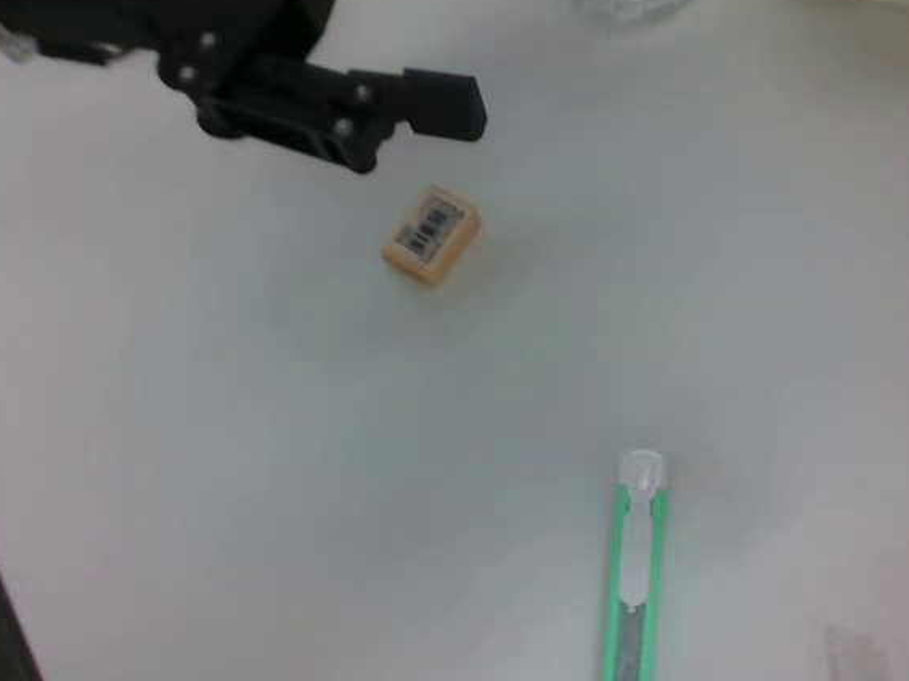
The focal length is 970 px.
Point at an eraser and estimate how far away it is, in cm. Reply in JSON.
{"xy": [428, 238], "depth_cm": 34.2}
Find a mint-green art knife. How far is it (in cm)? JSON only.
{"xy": [630, 593], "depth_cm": 28.8}
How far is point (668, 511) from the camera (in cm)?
30.8
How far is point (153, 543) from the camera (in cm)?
33.0
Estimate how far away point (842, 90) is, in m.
0.353
